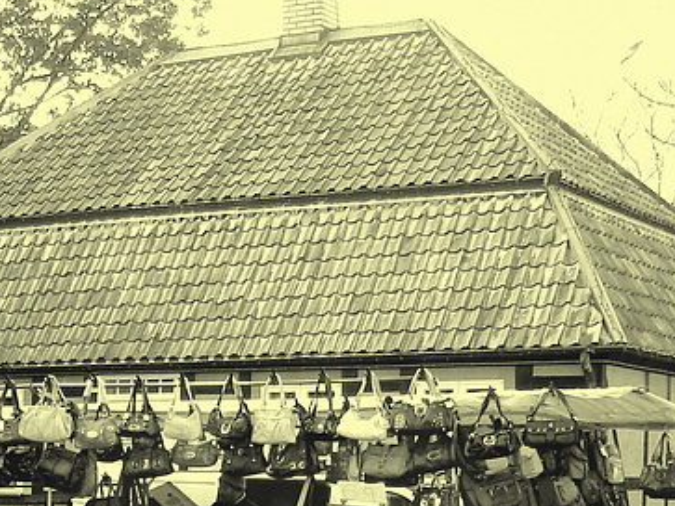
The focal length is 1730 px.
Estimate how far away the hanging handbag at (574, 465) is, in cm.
1253.1
